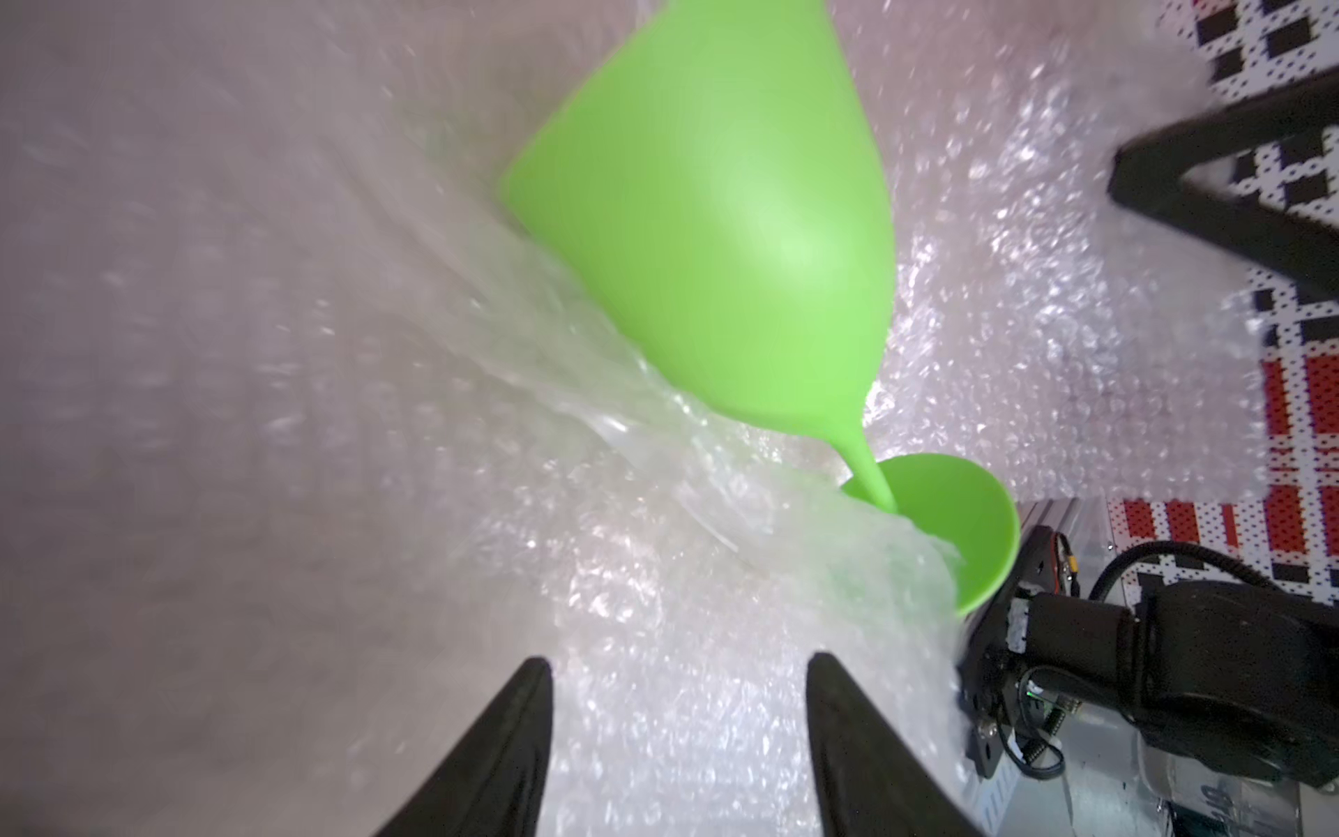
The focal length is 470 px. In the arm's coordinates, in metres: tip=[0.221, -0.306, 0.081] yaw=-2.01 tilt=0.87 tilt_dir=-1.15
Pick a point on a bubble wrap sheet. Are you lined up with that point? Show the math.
Bubble wrap sheet: pixel (323, 507)
Going straight down, the gripper lands at: (557, 618)
Error right in the image ≈ -0.060 m
Error up in the image ≈ 0.033 m
Image right, in the arm's axes = (cos(yaw), sin(yaw)) = (cos(-2.01), sin(-2.01)) = (-0.425, -0.905)
Image up, in the arm's axes = (-sin(yaw), cos(yaw)) = (0.905, -0.425)
Move = error right · image right + error up · image up = -0.060 · (-0.425, -0.905) + 0.033 · (0.905, -0.425) = (0.055, 0.040) m
Target = tip + move = (0.221, -0.306) + (0.055, 0.040) = (0.276, -0.266) m
Length of the move = √(0.055² + 0.040²) = 0.068 m
Lined up (within 0.02 m)? 0.068 ≥ 0.02, so no
